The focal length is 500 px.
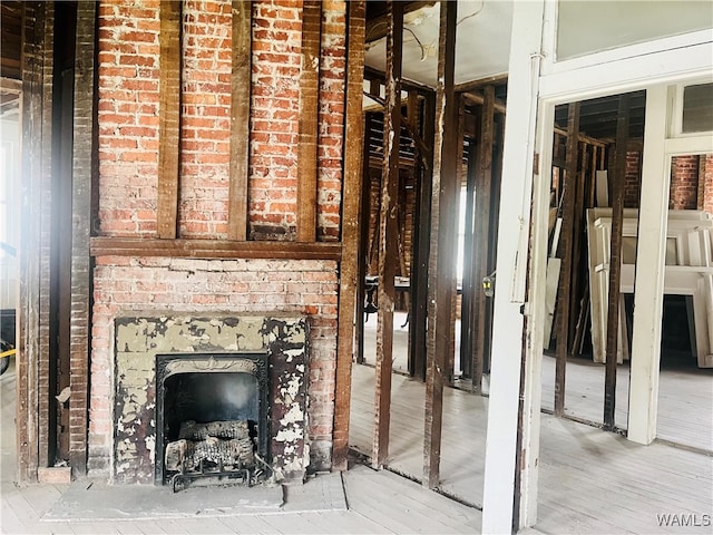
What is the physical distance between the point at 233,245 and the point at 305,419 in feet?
3.52

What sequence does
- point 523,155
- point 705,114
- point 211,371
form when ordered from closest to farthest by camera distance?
point 523,155
point 211,371
point 705,114

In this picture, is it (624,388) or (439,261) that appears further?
(624,388)

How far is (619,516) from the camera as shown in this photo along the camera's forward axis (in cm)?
260

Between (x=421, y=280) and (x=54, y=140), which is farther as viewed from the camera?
(x=421, y=280)

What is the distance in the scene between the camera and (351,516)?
2516 mm

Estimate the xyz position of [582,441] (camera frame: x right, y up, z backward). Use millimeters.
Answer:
(1634, -1263, -3621)

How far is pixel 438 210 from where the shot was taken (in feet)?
9.40

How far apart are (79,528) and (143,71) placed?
7.70ft

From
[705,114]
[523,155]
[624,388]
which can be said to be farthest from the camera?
[624,388]

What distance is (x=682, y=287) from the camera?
237 inches

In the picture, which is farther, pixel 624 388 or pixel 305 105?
pixel 624 388

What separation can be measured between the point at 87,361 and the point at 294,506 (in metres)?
1.39

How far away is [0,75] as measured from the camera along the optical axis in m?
3.11

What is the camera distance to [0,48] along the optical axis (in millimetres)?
3072

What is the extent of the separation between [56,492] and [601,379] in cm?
503

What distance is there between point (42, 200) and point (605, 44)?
2913mm

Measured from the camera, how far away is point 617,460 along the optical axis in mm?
3312

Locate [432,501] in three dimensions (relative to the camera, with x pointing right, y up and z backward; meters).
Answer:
(0.41, -1.26, -2.71)

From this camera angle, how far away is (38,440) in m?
2.79

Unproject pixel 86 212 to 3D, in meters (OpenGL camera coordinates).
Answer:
(-1.48, 0.30, -2.73)

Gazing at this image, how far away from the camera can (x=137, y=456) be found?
2729 mm

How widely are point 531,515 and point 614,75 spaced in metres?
2.07
